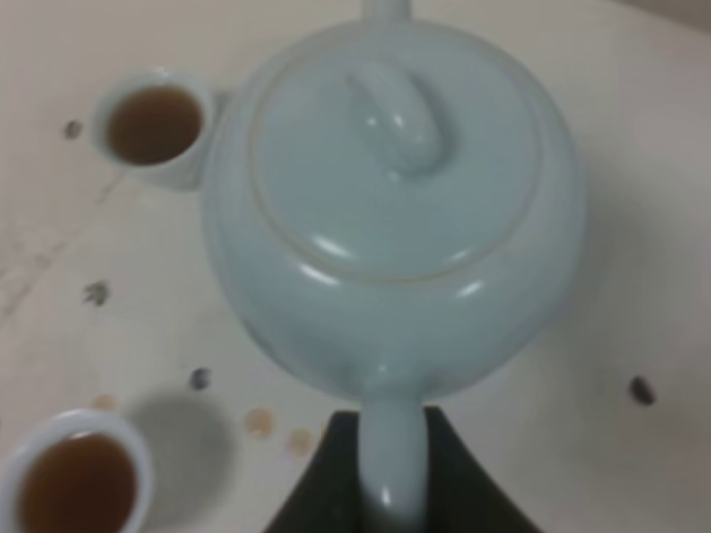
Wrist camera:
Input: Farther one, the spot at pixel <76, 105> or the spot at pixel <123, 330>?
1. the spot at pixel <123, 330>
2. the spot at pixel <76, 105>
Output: 2.
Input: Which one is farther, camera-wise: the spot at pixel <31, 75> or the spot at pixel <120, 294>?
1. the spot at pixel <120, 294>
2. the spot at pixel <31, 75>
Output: 2.
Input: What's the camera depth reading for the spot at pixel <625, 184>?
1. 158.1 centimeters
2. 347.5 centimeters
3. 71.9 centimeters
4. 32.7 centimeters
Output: 4.
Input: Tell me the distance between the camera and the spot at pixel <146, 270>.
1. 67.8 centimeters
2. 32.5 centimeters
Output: 2.
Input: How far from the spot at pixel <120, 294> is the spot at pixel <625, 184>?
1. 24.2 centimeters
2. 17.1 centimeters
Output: 1.
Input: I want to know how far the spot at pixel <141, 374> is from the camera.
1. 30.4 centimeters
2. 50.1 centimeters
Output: 1.
